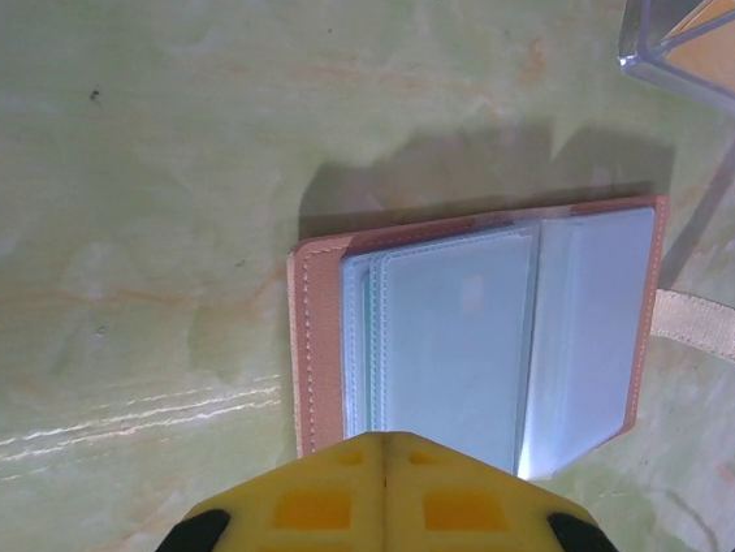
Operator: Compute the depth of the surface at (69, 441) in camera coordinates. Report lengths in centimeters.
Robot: 10.7 cm
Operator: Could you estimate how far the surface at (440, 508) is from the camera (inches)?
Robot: 2.8 in
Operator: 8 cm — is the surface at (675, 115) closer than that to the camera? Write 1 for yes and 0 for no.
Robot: 0
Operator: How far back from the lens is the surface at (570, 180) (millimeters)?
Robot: 173 mm
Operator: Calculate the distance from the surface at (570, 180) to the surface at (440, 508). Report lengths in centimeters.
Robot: 13.4 cm
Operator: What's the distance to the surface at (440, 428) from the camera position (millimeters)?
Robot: 152 mm
